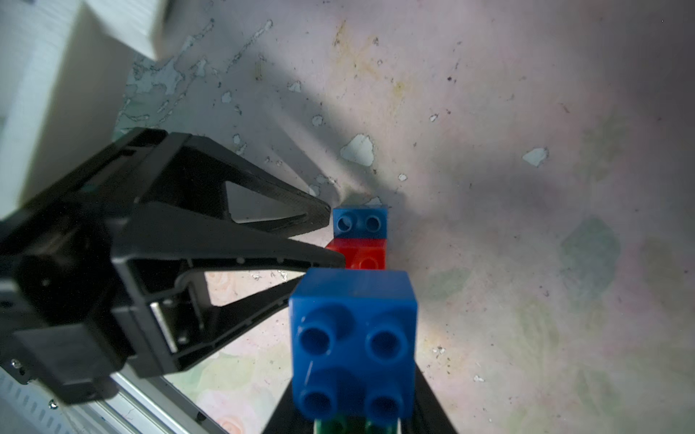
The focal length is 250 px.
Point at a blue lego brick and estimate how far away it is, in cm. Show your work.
Pixel: (360, 222)
Edges: (333, 222), (387, 222)
Size in the image = 387 − 333 = 54 px
Real size ≈ 3.1 cm
Distance from the camera = focal length × real size / size in the image = 250 × 3.1 / 54 = 14.4 cm
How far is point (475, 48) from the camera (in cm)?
13.6
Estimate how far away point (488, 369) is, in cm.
16.5
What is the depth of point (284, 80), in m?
0.157
